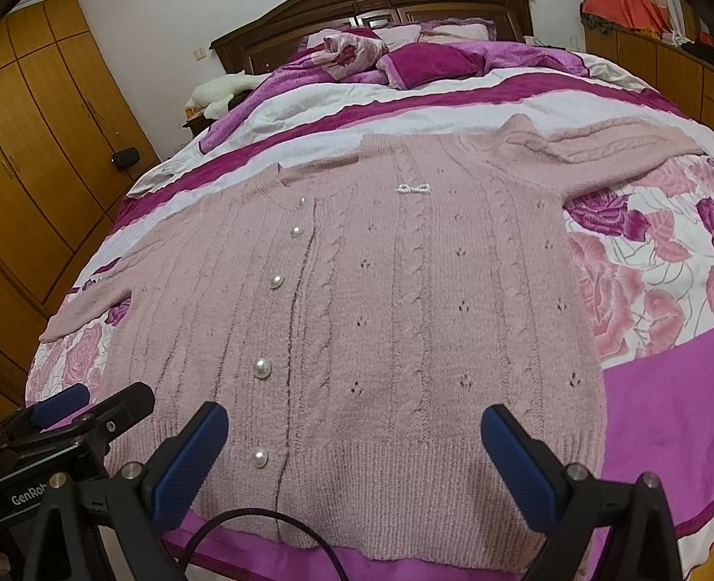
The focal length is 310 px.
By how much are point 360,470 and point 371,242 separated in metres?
0.172

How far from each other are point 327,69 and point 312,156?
497 mm

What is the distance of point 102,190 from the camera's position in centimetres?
147.6

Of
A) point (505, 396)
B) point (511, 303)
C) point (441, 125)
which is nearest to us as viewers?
point (505, 396)

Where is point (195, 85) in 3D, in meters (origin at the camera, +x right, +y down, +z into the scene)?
(-1.164, -1.547, 1.646)

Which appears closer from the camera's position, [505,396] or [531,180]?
[505,396]

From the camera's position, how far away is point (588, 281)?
6.85 inches

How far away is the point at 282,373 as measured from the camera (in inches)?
7.50

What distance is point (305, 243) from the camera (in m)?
0.267

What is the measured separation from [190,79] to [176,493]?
8.305ft

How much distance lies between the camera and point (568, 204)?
0.755ft

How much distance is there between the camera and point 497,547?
0.327 feet

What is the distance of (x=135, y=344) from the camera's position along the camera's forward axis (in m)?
0.253

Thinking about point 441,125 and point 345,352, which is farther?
point 441,125

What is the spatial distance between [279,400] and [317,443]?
0.037 metres

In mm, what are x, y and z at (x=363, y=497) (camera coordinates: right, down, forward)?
(4, 112, 140)

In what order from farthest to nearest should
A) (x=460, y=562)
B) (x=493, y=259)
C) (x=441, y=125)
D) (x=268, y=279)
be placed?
(x=441, y=125) → (x=268, y=279) → (x=493, y=259) → (x=460, y=562)

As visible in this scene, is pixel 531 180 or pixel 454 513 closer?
pixel 454 513

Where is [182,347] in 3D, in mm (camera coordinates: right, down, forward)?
(-151, 47, 231)

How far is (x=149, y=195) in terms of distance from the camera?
0.719 meters

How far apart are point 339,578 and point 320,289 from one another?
7.80 inches

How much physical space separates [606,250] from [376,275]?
19.3 cm

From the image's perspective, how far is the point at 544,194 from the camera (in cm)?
23.1
